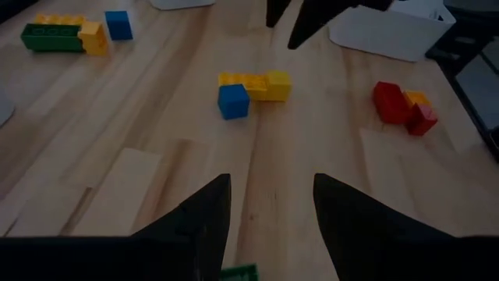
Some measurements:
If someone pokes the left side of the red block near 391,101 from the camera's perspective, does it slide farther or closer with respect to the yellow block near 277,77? farther
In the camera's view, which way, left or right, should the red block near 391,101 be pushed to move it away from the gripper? right
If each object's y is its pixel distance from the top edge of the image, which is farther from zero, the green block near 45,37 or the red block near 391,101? the red block
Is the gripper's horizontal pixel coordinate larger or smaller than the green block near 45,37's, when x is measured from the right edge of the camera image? smaller
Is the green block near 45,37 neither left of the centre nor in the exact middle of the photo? no
